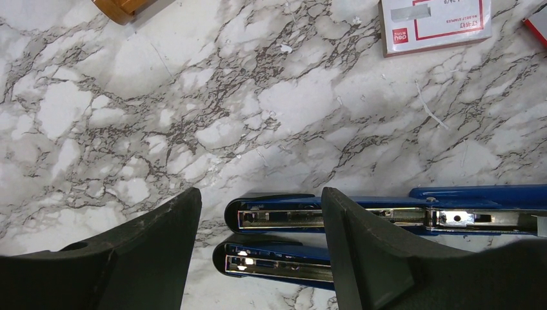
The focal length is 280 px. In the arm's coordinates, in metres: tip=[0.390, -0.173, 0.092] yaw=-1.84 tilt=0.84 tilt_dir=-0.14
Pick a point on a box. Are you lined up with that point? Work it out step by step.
Box: pixel (426, 25)
Where the gripper would land, going straight down: (279, 178)
Error right in the picture ≈ 0.103 m
Error up in the picture ≈ 0.108 m
Picture right, in the arm's axes = (cos(yaw), sin(yaw)) = (cos(-1.84), sin(-1.84)) = (-0.266, -0.964)
Picture up, in the arm's axes = (-sin(yaw), cos(yaw)) = (0.964, -0.266)
Move = error right × picture right + error up × picture up = 0.103 × (-0.266, -0.964) + 0.108 × (0.964, -0.266) = (0.077, -0.128) m
New position = tip + move = (0.390, -0.173) + (0.077, -0.128) = (0.467, -0.301) m
Length of the move = √(0.077² + (-0.128)²) = 0.149 m
Lined up (within 0.02 m)? 0.149 ≥ 0.02, so no
